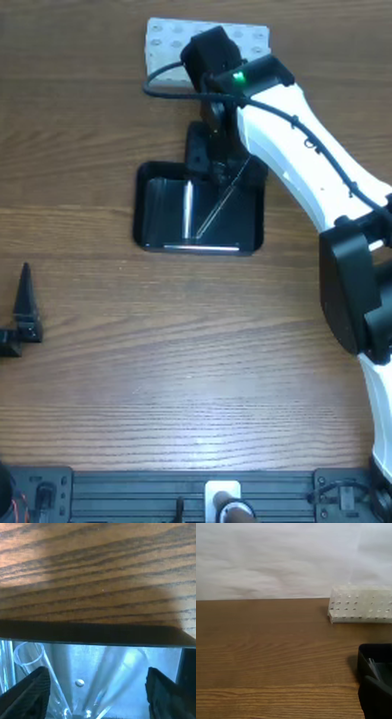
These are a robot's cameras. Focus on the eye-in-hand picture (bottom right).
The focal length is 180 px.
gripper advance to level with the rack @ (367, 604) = 0.37 m
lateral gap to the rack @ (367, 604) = right 0.24 m
